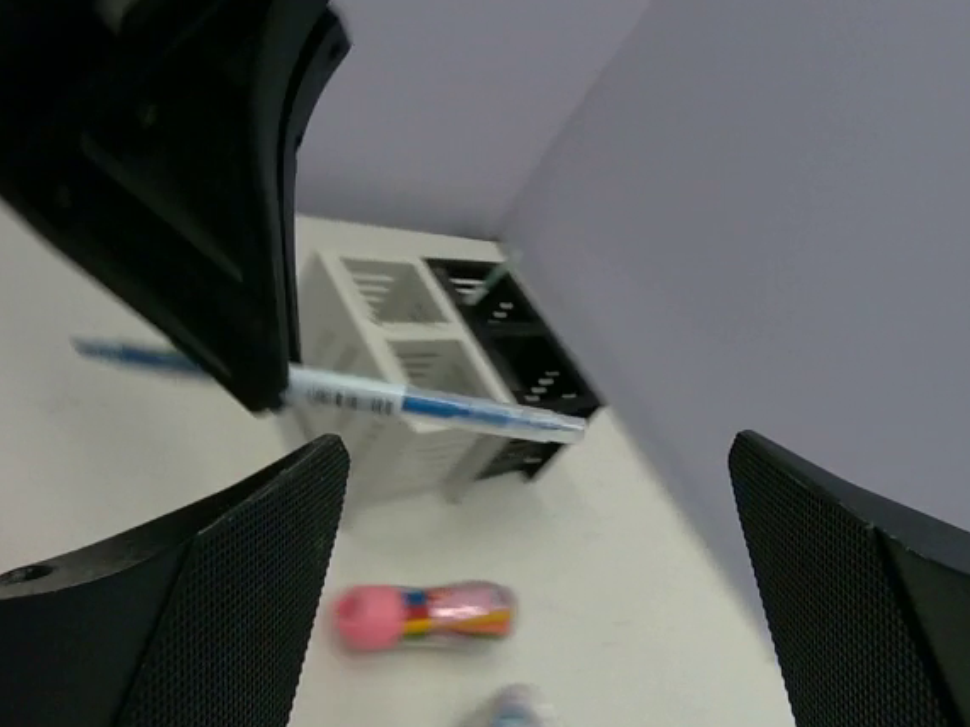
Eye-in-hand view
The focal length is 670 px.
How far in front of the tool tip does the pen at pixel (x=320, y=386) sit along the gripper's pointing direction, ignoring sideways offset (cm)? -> 3.5
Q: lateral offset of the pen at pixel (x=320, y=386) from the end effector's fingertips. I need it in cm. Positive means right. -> -6.4
